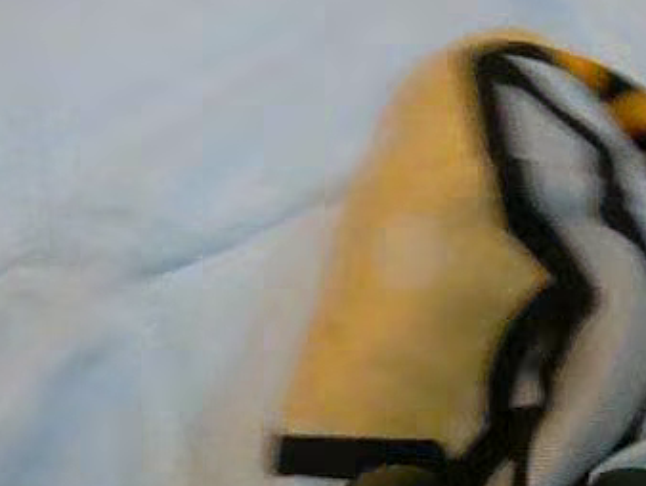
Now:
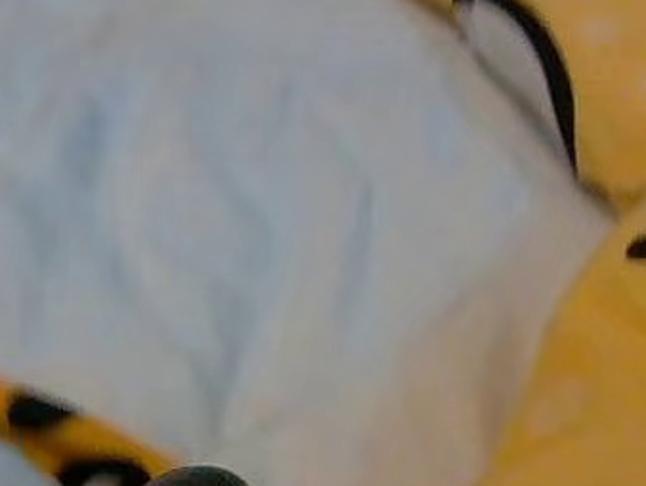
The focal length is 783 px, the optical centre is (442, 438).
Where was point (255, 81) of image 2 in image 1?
out of view
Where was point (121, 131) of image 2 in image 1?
out of view
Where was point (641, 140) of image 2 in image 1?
out of view
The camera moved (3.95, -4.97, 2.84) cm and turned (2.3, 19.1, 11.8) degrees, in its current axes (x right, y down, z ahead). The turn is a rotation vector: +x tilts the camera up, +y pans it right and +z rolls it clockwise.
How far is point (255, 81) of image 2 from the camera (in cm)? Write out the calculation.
Match in image 1: out of view, so can't triangulate
Depth ≈ 20.9 cm
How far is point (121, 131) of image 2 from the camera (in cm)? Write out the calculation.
Match in image 1: out of view, so can't triangulate
Depth ≈ 19.2 cm
